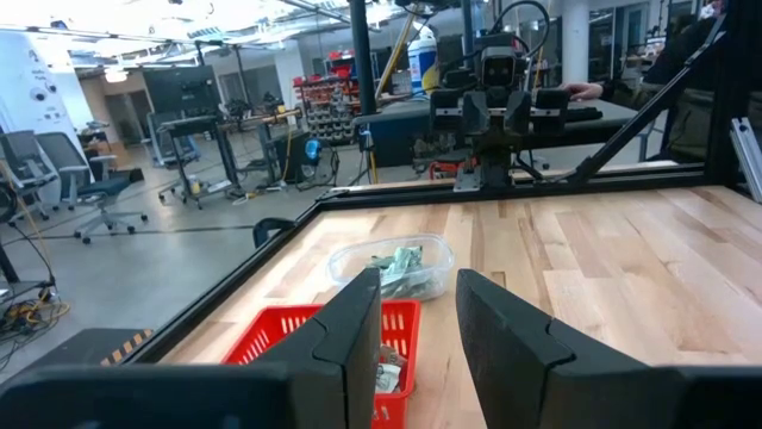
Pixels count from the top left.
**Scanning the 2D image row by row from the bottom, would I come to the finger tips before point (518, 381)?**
No.

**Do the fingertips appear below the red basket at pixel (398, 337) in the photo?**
No.

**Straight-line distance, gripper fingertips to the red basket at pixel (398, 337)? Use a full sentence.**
The gap between the jaw tips and the red basket at pixel (398, 337) is about 20.8 centimetres.

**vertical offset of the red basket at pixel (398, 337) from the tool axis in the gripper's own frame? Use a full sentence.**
The up/down offset of the red basket at pixel (398, 337) from the tool axis, in the gripper frame, is 13.6 centimetres down.

